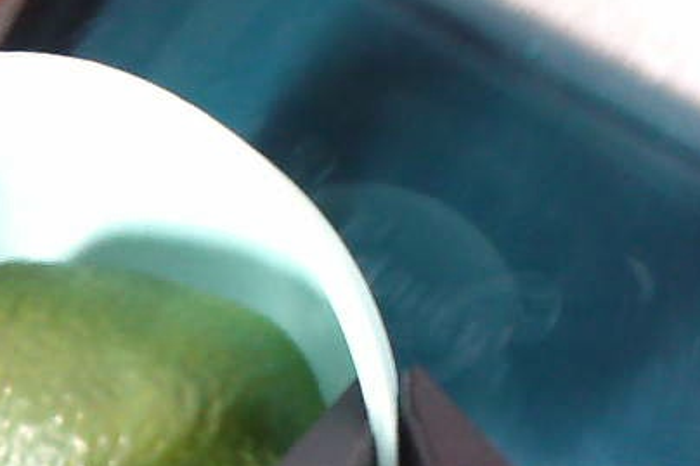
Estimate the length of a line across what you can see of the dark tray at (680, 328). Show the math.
Actual span ≈ 9.3 cm
Edge pixels: (406, 365), (595, 56)
Apparent span = √((595 − 406)² + (365 − 56)²) = 362 px
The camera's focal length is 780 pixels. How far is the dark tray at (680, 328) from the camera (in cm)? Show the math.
Distance from the camera = focal length × actual span ÷ apparent span = 780 × 9.3 ÷ 362 = 20.0 cm
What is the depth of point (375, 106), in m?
0.211
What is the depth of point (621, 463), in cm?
18.9
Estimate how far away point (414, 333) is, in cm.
20.3
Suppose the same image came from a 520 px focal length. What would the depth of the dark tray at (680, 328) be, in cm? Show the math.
Distance from the camera = focal length × actual span ÷ apparent span = 520 × 9.3 ÷ 362 = 13.4 cm
